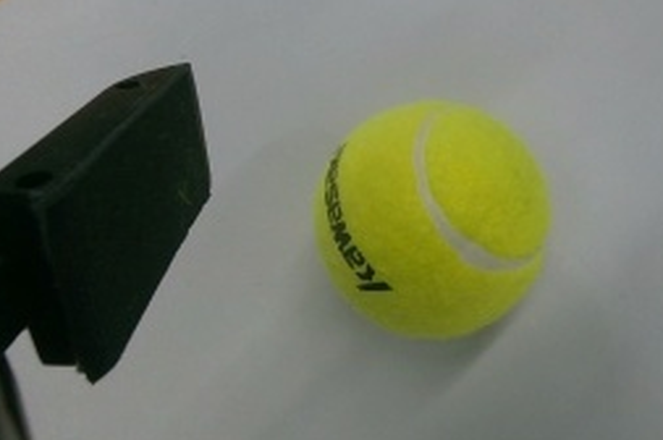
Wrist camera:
What's the distance from my viewpoint to the tennis ball @ 433,208? Answer in metres. Round it. Leave out the unit.
0.13
Teleop here, how wide is the tennis ball @ 433,208 so I can set the jaws? Answer in metres. Round it. Leave out the unit.
0.06
